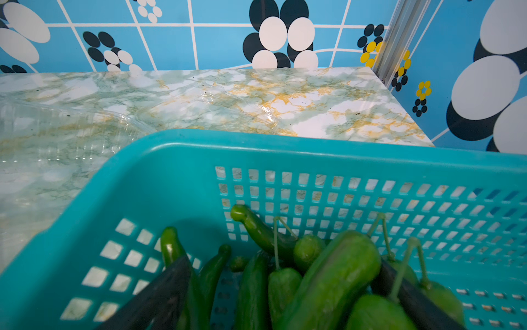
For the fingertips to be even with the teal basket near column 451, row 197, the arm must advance 3.2 centimeters.
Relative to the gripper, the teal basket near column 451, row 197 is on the right.
